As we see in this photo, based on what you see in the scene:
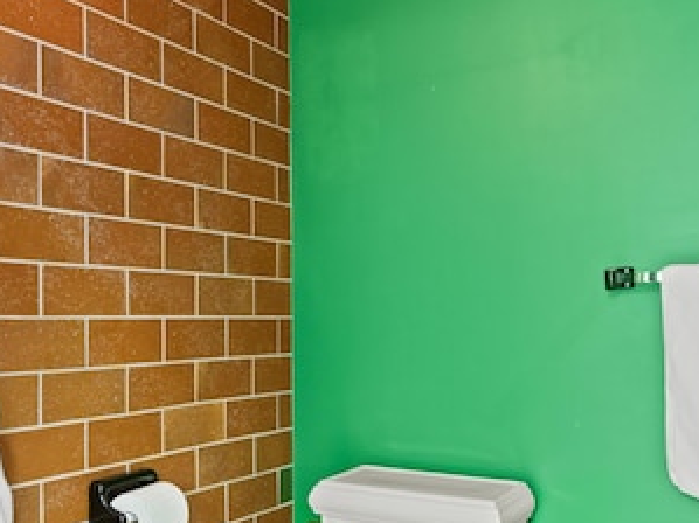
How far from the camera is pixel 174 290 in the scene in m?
1.79

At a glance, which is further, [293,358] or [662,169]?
[293,358]

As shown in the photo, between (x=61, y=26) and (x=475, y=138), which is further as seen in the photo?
(x=475, y=138)

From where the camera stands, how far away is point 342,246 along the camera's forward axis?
82.8 inches

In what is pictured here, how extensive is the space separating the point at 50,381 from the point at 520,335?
105 centimetres

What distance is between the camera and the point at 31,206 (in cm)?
148

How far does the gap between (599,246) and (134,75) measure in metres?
1.11

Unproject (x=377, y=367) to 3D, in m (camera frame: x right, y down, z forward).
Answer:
(0.07, 0.29, 2.01)

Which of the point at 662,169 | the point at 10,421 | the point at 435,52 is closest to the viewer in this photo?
the point at 10,421

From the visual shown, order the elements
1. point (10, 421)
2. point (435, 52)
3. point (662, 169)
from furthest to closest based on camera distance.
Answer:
1. point (435, 52)
2. point (662, 169)
3. point (10, 421)

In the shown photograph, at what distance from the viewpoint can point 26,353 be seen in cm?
145

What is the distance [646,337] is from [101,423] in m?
1.20

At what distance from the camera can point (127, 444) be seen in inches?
64.5

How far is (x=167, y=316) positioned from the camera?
1.76m

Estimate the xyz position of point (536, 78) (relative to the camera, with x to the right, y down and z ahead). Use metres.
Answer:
(0.44, -0.43, 1.84)

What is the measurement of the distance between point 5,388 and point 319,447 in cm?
93

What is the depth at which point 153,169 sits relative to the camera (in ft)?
5.76

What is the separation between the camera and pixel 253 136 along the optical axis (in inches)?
81.8

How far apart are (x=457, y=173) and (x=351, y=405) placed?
677 millimetres

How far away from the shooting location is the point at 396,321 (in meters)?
1.99

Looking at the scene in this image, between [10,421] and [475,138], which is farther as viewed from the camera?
[475,138]

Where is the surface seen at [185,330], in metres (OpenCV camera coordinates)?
(-0.39, 0.17, 1.81)

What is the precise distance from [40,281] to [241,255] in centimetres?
61
